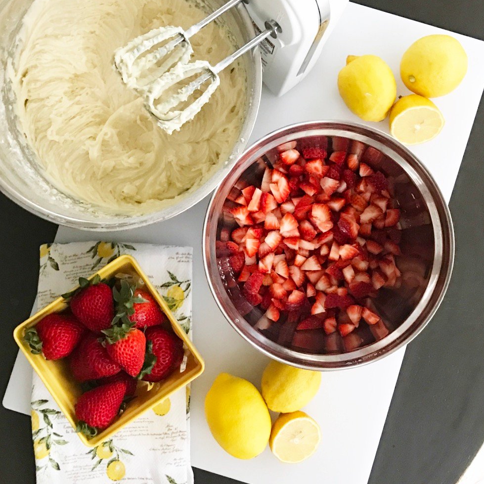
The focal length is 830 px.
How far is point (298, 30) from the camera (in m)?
0.667
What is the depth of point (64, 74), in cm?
75.0
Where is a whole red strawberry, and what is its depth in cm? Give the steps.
Pixel: (55, 335)
Opposite edges: (28, 343), (84, 328)
Size in the image = √((84 − 28)² + (343 − 328)²) = 58 px
Real size ≈ 5.2 cm
Depth = focal length × real size ÷ size in the image = 830 × 5.2 ÷ 58 = 74.4 cm
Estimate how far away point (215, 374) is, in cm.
81.0
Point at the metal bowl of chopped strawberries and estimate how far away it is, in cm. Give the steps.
Pixel: (329, 244)
Opposite edges: (205, 226), (452, 265)
Size in the image = √((452 − 205)² + (265 − 226)²) = 250 px
Real size ≈ 23.3 cm
Depth = focal length × real size ÷ size in the image = 830 × 23.3 ÷ 250 = 77.4 cm
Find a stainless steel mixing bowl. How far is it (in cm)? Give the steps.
Pixel: (411, 261)
Opposite edges: (214, 298), (450, 215)
Size in the image = √((450 − 214)² + (298 − 215)²) = 250 px
Real size ≈ 22.6 cm
Depth = focal length × real size ÷ size in the image = 830 × 22.6 ÷ 250 = 75.0 cm
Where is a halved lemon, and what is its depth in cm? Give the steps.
Pixel: (415, 119)
Opposite edges: (388, 119), (443, 119)
Size in the image = 443 − 388 = 55 px
Real size ≈ 5.1 cm
Depth = focal length × real size ÷ size in the image = 830 × 5.1 ÷ 55 = 77.0 cm
